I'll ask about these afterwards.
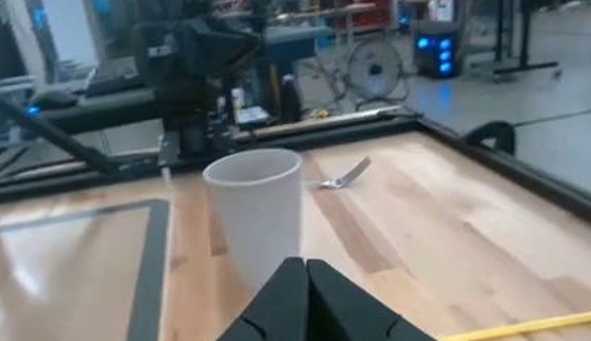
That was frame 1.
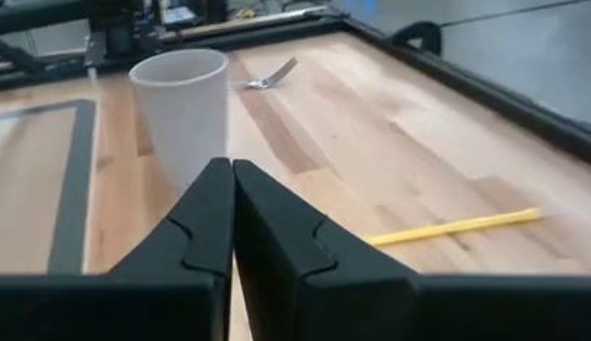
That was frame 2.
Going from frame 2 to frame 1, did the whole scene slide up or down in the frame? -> down
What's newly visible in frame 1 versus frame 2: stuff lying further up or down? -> up
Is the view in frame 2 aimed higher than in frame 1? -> no
